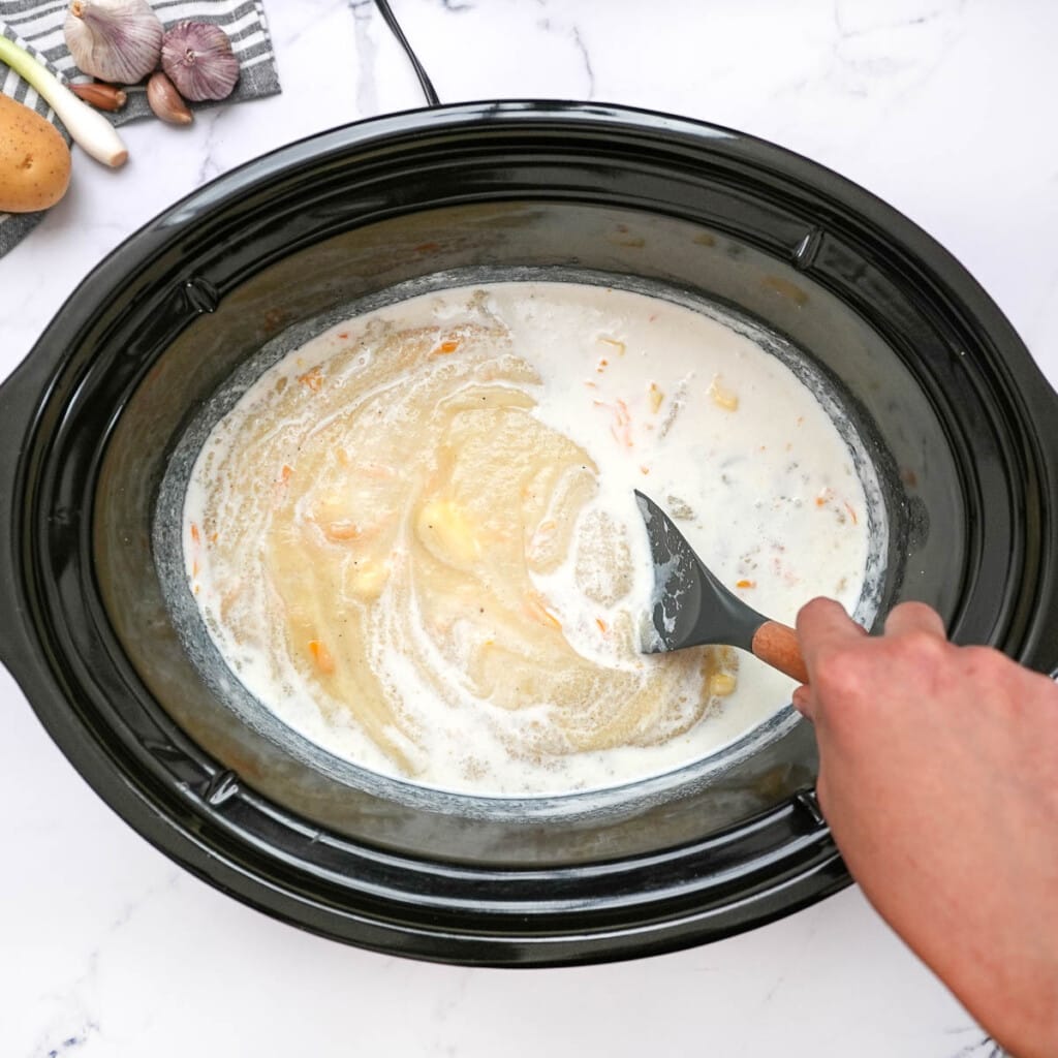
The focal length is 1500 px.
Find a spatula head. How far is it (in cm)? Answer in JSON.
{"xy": [689, 593], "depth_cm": 53.0}
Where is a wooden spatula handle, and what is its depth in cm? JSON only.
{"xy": [780, 650], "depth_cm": 48.8}
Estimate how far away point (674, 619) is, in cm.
53.6
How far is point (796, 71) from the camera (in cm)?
54.6
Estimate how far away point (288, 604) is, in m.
0.56
